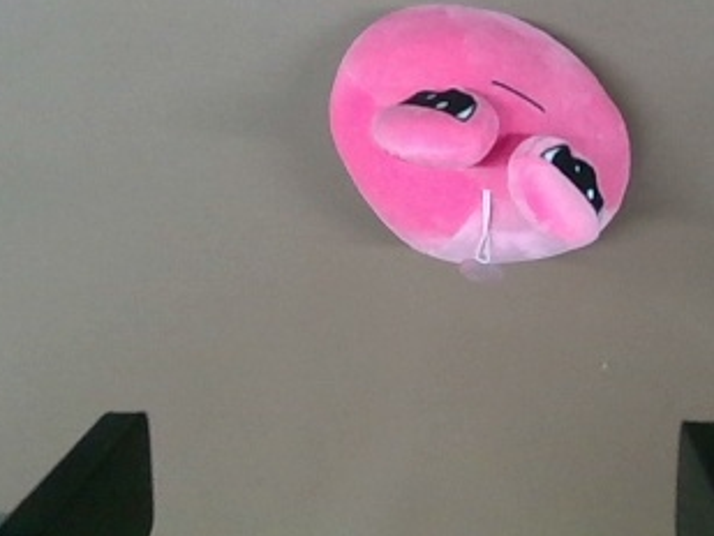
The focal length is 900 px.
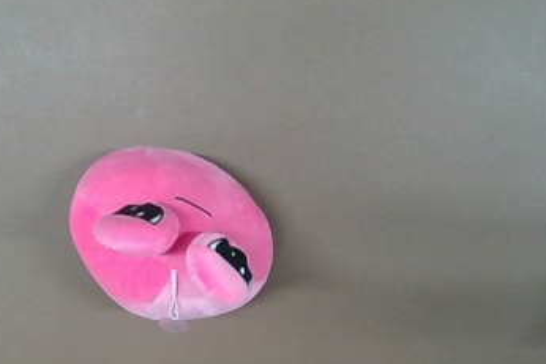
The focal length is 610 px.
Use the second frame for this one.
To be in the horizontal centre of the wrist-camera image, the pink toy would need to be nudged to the right.
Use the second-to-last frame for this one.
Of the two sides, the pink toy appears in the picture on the right.
